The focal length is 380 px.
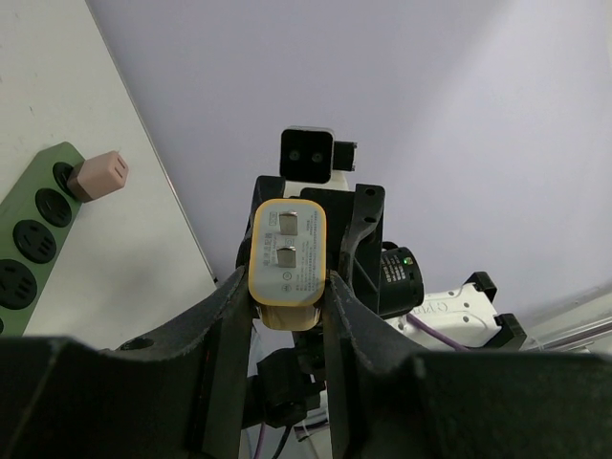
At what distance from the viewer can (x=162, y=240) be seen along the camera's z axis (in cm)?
56.2

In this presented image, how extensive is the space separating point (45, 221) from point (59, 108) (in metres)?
0.200

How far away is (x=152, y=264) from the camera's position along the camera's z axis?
50.8 centimetres

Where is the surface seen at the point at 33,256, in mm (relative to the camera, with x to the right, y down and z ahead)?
(-206, 19, 281)

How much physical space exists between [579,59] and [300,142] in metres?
0.684

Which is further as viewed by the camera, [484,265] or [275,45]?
[484,265]

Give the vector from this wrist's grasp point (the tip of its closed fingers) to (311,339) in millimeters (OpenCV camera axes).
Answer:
(12, 84, 203)

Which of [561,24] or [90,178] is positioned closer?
[90,178]

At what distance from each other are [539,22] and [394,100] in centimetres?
28.8

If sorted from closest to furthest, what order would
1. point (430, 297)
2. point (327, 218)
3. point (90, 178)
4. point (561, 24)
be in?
point (327, 218)
point (90, 178)
point (430, 297)
point (561, 24)

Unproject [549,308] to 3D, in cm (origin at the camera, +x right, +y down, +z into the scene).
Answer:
(51.5, 16.1, 78.0)

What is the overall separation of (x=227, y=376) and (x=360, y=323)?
0.108ft

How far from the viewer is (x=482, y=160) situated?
0.723 meters

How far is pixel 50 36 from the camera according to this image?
471mm

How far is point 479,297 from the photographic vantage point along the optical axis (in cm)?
44.6

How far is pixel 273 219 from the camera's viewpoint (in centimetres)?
14.0

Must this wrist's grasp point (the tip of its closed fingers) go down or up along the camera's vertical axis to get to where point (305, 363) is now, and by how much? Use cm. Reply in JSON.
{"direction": "down", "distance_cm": 11.2}

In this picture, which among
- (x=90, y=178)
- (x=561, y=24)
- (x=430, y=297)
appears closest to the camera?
(x=90, y=178)

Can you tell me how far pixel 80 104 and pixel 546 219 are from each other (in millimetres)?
830

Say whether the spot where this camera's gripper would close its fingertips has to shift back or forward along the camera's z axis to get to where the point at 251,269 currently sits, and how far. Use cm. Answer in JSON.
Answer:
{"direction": "back", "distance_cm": 1.8}

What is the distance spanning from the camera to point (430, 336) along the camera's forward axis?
1.324 ft

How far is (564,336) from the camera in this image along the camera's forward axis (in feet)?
2.460

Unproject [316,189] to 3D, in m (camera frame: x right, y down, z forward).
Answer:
(0.009, -0.031, 0.275)

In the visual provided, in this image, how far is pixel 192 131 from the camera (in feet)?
2.394

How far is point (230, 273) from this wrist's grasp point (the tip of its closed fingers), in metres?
0.654

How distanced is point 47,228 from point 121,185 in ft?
0.242

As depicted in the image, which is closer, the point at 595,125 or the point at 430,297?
the point at 430,297
